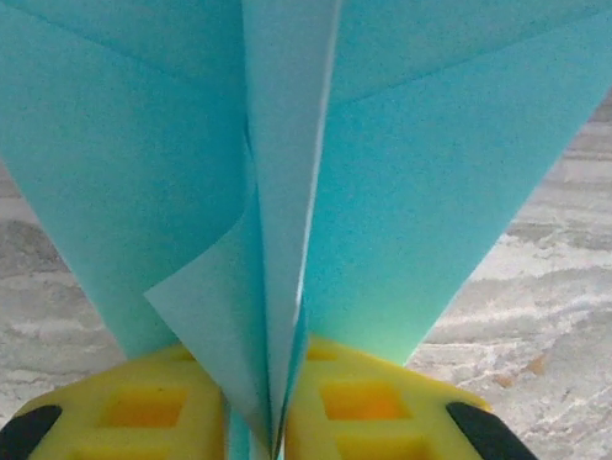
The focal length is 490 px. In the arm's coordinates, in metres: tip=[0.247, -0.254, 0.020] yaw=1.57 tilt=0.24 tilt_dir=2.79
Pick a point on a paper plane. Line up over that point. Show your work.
Paper plane: pixel (140, 125)
Where the gripper would land: (251, 356)
Error right in the image ≈ -0.018 m
Error up in the image ≈ 0.046 m
Image right, in the arm's axes = (cos(yaw), sin(yaw)) = (cos(1.57), sin(1.57)) = (0.001, 1.000)
Image up, in the arm's axes = (-sin(yaw), cos(yaw)) = (-1.000, 0.001)
Move = error right × image right + error up × image up = -0.018 × (0.001, 1.000) + 0.046 × (-1.000, 0.001) = (-0.046, -0.018) m
New position = tip + move = (0.247, -0.254) + (-0.046, -0.018) = (0.201, -0.272) m
Length of the move = √((-0.046)² + (-0.018)²) = 0.049 m
Already lined up (within 0.02 m)? 0.049 ≥ 0.02, so no
